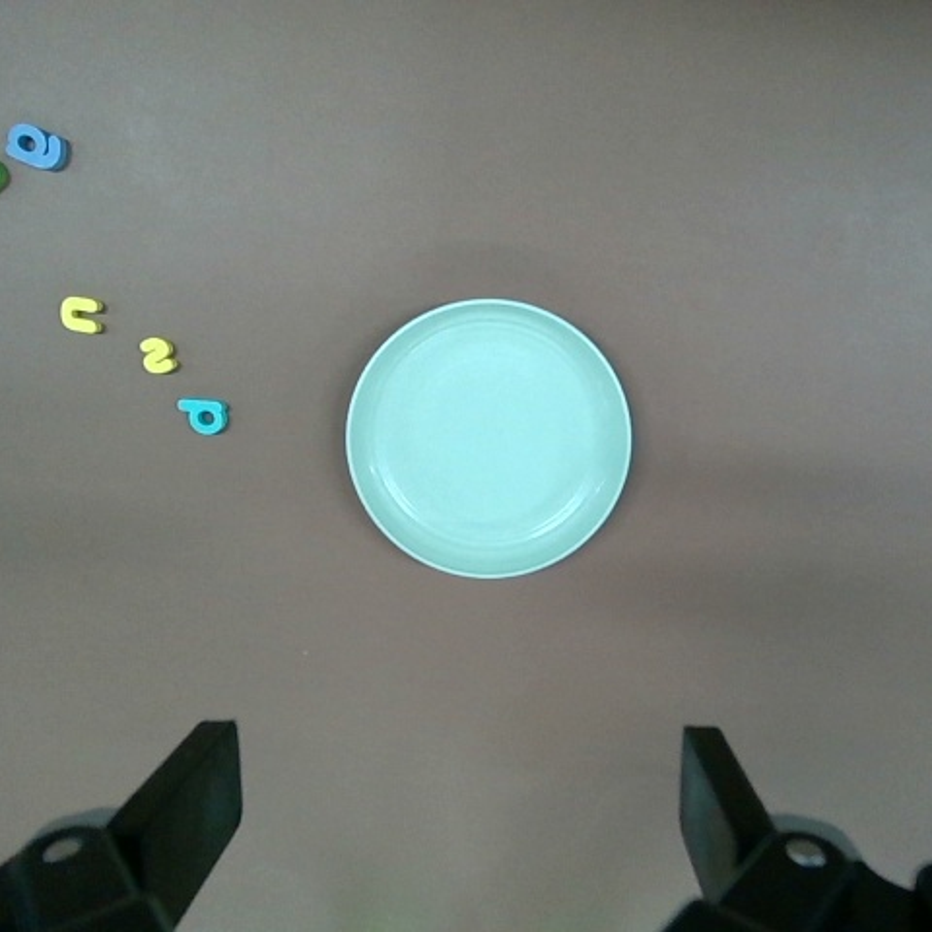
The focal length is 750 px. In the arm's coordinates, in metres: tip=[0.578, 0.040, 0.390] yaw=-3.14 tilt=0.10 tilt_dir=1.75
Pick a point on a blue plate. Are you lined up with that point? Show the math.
Blue plate: at (488, 445)
Going straight down, the gripper lands at: (487, 438)
Offset right in the image ≈ 0.001 m
Offset up in the image ≈ -0.005 m
Image right, in the arm's axes = (cos(yaw), sin(yaw)) = (cos(-3.14), sin(-3.14)) = (-1.000, -0.002)
Image up, in the arm's axes = (-sin(yaw), cos(yaw)) = (0.002, -1.000)
Move = offset right · image right + offset up · image up = 0.001 · (-1.000, -0.002) + (-0.005) · (0.002, -1.000) = (-0.001, 0.005) m
New position = tip + move = (0.578, 0.040) + (-0.001, 0.005) = (0.577, 0.045) m
Length of the move = √((-0.001)² + 0.005²) = 0.005 m
Lined up (within 0.02 m)? 0.005 < 0.02, so yes
